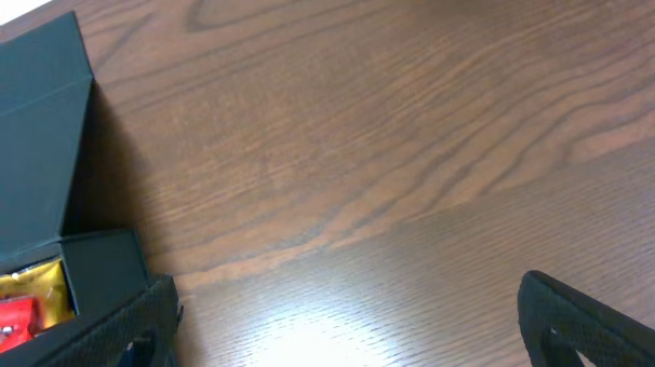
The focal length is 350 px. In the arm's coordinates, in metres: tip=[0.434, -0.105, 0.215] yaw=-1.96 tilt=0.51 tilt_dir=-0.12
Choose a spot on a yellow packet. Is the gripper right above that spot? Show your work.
Yellow packet: pixel (37, 282)
Where the gripper would land: (380, 226)
Offset right in the image ≈ -0.331 m
Offset up in the image ≈ -0.061 m
Image right, in the arm's axes = (cos(yaw), sin(yaw)) = (cos(-1.96), sin(-1.96)) = (-0.379, -0.925)
Image up, in the arm's axes = (-sin(yaw), cos(yaw)) = (0.925, -0.379)
Move = offset right * image right + offset up * image up = -0.331 * (-0.379, -0.925) + (-0.061) * (0.925, -0.379) = (0.069, 0.329) m
Target = tip + move = (0.434, -0.105) + (0.069, 0.329) = (0.503, 0.224) m
Length of the move = sqrt(0.069^2 + 0.329^2) = 0.336 m
Lined up (within 0.02 m)? 0.336 >= 0.02, so no
